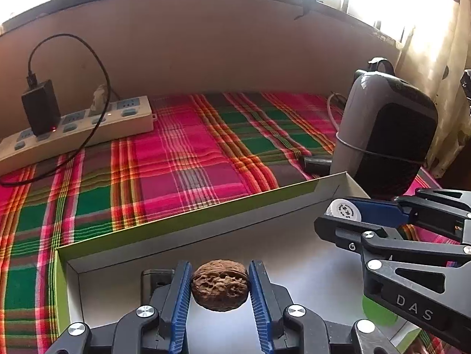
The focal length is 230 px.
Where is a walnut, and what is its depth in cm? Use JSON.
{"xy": [219, 285], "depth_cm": 10.4}
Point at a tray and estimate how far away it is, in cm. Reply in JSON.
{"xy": [182, 227], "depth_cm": 15.2}
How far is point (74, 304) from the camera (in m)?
0.118
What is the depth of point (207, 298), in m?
0.104
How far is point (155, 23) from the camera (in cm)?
26.6
